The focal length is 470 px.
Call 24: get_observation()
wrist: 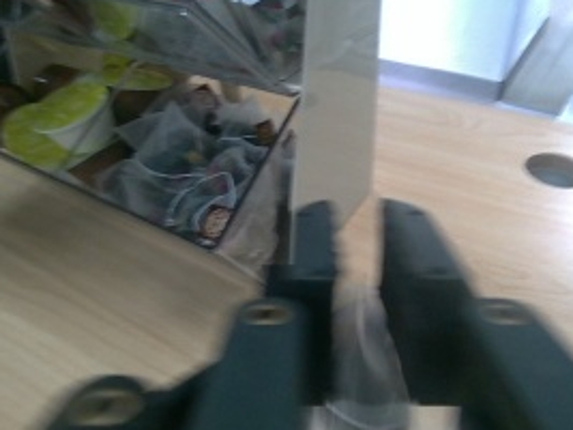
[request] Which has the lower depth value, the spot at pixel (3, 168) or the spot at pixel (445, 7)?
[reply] The spot at pixel (3, 168)
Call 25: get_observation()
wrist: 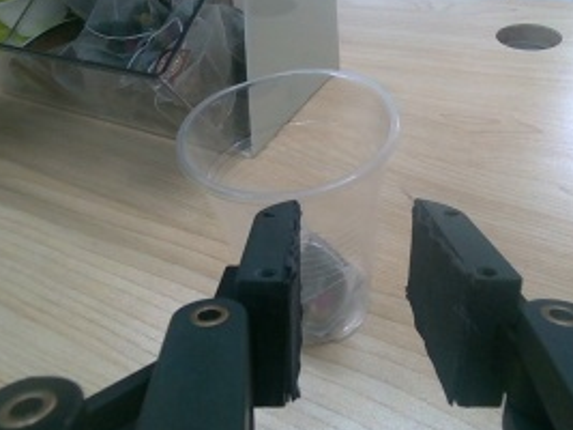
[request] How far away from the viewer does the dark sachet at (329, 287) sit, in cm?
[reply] 16.3 centimetres
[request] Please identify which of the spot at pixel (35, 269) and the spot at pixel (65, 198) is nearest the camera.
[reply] The spot at pixel (35, 269)
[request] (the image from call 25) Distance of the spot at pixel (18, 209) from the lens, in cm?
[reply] 29.0 centimetres
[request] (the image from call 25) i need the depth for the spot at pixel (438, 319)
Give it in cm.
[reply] 8.6 centimetres
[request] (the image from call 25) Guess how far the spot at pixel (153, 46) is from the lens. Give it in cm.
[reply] 26.9 centimetres
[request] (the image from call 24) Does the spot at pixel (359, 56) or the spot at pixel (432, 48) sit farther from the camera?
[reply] The spot at pixel (432, 48)
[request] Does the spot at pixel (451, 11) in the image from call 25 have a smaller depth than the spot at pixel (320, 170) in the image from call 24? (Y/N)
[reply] N
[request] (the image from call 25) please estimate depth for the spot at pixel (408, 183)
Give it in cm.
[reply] 25.8 centimetres
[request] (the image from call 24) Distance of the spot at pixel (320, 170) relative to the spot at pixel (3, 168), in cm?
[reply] 32.1 centimetres
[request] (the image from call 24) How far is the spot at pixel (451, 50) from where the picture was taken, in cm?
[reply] 175.1 centimetres
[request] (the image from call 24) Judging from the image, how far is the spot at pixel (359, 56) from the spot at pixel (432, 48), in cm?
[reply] 169.9 centimetres
